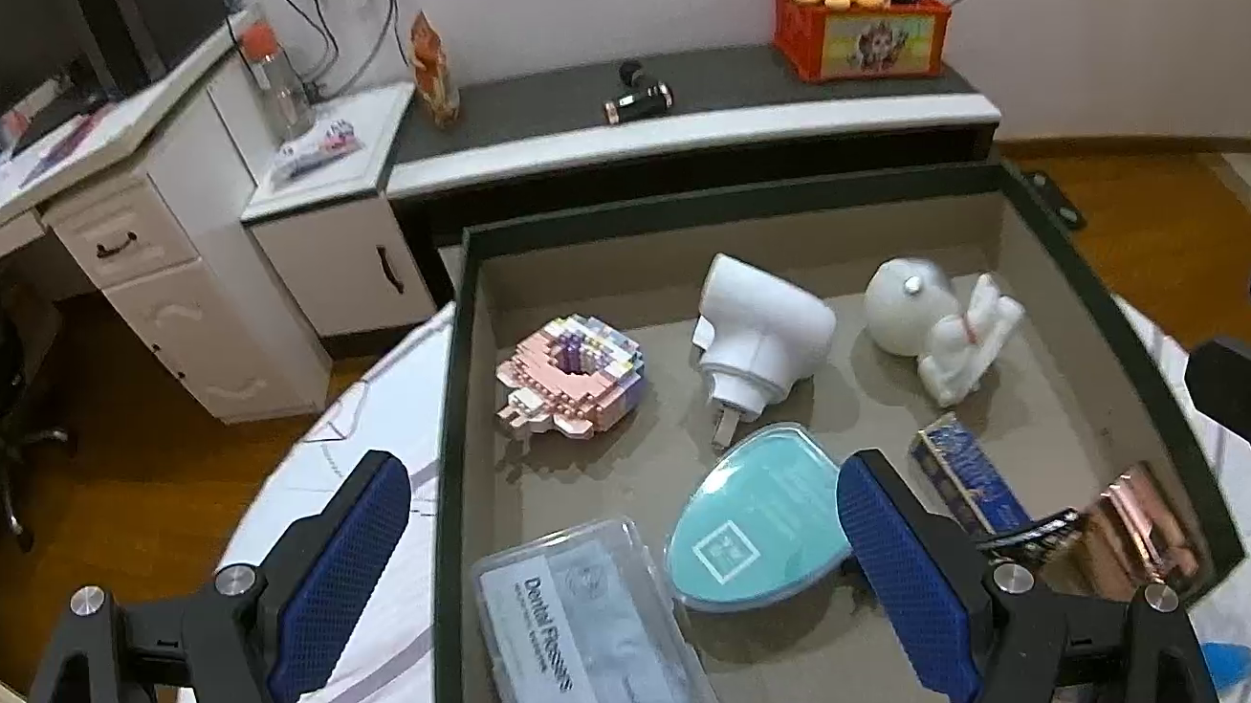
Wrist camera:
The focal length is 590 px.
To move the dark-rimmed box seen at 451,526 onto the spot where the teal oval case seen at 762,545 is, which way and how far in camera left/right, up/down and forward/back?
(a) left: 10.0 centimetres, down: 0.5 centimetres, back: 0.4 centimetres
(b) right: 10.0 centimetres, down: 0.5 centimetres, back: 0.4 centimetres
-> (b) right: 10.0 centimetres, down: 0.5 centimetres, back: 0.4 centimetres
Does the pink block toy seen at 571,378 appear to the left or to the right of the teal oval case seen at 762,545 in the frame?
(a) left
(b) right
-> (a) left
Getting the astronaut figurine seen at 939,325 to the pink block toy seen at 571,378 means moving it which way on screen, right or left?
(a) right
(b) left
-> (b) left
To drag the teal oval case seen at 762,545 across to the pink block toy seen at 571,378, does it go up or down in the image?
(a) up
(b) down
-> (a) up
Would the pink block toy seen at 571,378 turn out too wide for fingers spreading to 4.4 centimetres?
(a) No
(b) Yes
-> (b) Yes
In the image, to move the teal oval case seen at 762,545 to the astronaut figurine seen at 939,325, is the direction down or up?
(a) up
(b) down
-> (a) up
